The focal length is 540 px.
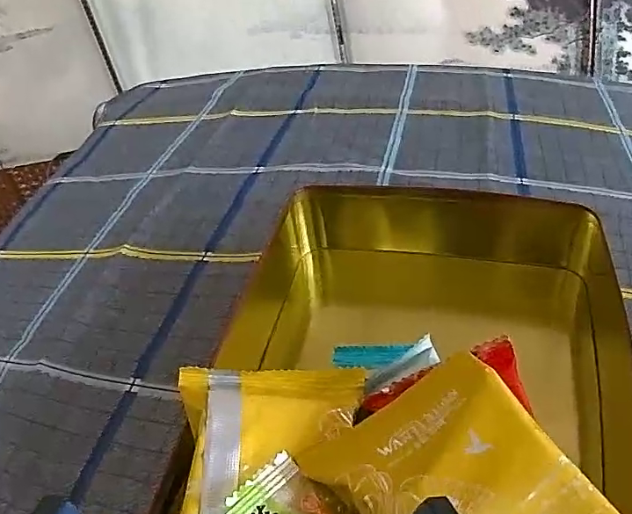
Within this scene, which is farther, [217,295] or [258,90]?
[258,90]

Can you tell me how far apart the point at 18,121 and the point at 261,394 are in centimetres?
135.8

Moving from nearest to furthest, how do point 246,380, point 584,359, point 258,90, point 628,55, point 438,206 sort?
point 246,380 < point 584,359 < point 438,206 < point 258,90 < point 628,55

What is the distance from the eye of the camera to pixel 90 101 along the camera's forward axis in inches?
46.30

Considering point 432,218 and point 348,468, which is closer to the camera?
point 348,468

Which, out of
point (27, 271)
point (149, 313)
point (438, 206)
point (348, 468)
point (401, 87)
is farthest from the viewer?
point (401, 87)

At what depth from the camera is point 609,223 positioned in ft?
1.10

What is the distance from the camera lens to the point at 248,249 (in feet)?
1.18

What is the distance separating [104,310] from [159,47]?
90.5cm

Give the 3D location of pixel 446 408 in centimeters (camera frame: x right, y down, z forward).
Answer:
(4.3, 4.7, 16.6)

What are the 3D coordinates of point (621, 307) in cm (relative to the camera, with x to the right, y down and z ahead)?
(13.6, 1.6, 21.3)

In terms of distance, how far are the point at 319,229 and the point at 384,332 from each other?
2.97 inches

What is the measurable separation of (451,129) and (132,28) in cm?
85.6

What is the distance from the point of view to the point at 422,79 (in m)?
0.54

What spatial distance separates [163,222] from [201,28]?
0.80 meters

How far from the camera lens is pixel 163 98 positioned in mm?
603

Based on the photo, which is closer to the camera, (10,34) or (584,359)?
(584,359)

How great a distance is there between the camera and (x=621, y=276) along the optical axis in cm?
29.8

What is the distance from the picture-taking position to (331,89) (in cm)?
54.9

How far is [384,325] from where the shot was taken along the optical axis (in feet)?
0.96

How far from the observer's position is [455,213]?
0.30 meters

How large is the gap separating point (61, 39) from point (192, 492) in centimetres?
118.9

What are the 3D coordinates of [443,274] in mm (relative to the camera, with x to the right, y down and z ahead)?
(75, 9, 313)
